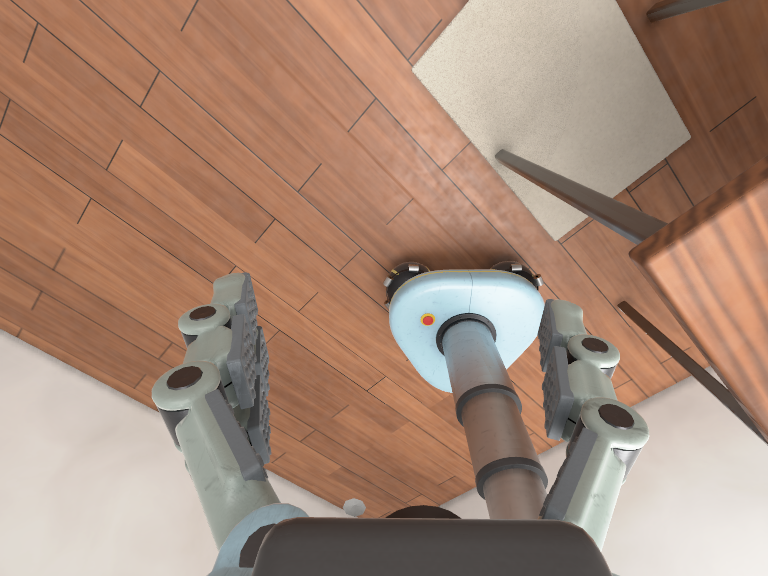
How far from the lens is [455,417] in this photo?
1687 millimetres

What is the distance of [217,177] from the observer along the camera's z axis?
1.140m

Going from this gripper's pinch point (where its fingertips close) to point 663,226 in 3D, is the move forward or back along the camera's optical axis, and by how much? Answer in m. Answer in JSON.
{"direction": "forward", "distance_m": 0.285}

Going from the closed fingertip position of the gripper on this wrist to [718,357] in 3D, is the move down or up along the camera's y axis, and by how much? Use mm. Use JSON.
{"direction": "down", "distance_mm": 77}

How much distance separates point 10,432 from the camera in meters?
1.288

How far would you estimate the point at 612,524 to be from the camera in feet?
4.597

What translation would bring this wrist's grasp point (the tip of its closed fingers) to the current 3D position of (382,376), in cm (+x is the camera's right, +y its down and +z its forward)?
(-1.4, 39.4, 141.7)

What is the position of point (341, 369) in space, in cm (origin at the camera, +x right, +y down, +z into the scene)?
(-19.3, 37.1, 154.6)

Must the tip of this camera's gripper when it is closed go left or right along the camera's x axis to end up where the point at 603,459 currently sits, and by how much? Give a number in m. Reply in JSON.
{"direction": "right", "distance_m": 0.044}

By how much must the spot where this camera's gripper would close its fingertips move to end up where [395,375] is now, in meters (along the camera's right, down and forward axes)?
(0.046, 0.389, 1.413)

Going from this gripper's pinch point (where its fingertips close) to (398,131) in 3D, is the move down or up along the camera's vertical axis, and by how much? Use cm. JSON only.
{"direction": "up", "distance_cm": 50.1}

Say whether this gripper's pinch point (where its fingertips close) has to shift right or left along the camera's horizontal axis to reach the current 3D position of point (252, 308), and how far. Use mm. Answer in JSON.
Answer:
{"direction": "left", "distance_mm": 57}

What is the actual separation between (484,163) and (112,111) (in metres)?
1.173

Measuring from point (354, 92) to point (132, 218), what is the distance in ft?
2.953

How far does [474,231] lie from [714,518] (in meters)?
1.323

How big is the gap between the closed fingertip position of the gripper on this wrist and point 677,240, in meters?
0.386

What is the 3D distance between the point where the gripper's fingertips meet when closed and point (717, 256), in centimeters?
42.5

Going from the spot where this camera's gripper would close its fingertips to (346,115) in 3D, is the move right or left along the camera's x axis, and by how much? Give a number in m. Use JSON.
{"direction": "left", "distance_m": 0.122}

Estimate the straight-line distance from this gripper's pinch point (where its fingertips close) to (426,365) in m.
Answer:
1.081

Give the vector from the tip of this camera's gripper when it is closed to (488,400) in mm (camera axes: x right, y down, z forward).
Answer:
(241, 254, 660)
